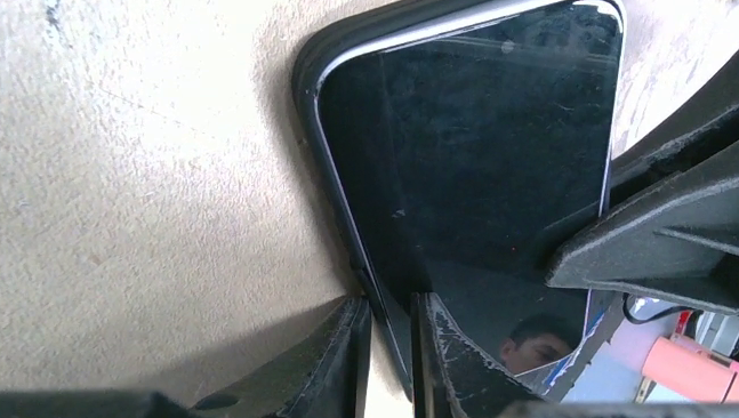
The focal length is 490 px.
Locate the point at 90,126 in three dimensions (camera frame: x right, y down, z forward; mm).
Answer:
(-45, -13, 85)

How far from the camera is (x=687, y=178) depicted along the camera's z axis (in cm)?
13.7

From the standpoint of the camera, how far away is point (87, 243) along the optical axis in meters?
0.091

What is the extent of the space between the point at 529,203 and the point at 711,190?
0.183 feet

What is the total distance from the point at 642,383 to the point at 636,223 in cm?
75.5

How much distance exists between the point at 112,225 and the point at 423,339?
66 millimetres

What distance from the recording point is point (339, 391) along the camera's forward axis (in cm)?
9.7

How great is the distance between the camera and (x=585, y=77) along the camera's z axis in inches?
4.39

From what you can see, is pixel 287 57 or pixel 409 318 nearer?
pixel 287 57

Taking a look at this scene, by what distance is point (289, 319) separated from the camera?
134 mm

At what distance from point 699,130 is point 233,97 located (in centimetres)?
13.7

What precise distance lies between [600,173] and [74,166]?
0.399ft

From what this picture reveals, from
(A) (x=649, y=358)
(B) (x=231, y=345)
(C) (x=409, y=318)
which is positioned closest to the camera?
(B) (x=231, y=345)

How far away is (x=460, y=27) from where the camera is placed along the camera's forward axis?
99 millimetres

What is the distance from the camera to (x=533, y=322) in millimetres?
164

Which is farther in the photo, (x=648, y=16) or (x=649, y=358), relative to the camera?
(x=649, y=358)

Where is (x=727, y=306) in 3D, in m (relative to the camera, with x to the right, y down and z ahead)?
(0.124, 0.034, 0.157)

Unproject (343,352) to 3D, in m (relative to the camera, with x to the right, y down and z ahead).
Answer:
(-0.005, 0.030, 0.103)

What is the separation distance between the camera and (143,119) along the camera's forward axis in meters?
0.090

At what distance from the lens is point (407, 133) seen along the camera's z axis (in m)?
0.111

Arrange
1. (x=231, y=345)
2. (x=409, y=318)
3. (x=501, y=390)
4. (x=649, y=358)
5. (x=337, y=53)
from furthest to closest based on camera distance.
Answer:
(x=649, y=358), (x=409, y=318), (x=231, y=345), (x=337, y=53), (x=501, y=390)

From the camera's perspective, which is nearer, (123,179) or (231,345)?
(123,179)

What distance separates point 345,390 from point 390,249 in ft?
0.130
